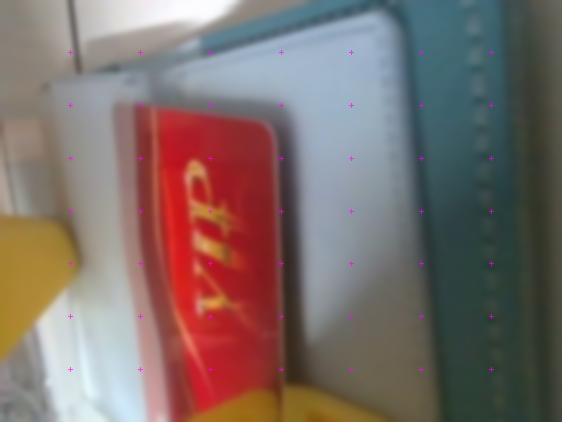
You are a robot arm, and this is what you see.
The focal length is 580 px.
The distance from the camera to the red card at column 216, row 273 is 4 inches.
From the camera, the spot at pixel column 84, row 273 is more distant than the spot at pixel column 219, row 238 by 3 inches.
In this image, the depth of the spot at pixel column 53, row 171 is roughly 7 inches.
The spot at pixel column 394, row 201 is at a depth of 3 inches.
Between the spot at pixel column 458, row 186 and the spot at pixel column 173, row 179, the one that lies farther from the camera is the spot at pixel column 173, row 179.
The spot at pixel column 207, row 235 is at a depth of 4 inches.
